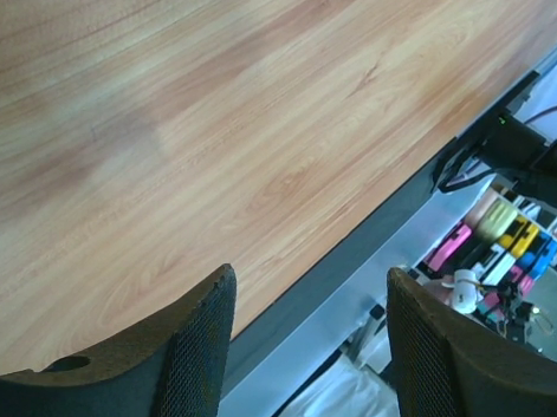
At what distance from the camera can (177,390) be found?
87mm

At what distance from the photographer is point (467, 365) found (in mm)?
72

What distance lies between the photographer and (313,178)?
280 millimetres

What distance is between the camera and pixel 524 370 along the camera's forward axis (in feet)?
0.225

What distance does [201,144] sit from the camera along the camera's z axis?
178mm

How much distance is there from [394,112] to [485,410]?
26.4 centimetres

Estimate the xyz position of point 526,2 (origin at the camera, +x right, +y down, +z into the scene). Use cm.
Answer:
(19.9, -16.5, 35.4)

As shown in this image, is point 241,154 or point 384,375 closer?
point 241,154

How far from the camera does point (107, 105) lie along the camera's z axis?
13.5 centimetres

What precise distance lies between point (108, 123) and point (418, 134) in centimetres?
29.1

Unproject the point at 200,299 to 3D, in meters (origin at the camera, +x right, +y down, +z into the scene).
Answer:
(-0.018, 0.022, 0.111)

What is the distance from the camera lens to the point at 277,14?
0.159 metres

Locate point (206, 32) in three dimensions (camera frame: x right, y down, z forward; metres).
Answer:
(-0.022, -0.054, 0.143)

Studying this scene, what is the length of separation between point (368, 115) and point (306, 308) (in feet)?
0.867

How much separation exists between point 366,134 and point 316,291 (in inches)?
8.59

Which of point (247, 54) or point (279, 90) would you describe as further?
point (279, 90)

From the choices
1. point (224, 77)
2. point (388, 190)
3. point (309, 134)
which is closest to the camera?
point (224, 77)

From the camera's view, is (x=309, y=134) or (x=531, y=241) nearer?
(x=309, y=134)

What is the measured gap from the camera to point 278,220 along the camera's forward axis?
282mm

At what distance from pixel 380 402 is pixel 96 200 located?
116.8 cm

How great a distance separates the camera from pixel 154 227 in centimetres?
19.2

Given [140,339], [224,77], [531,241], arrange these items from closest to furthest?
1. [140,339]
2. [224,77]
3. [531,241]

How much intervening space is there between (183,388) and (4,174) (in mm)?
77
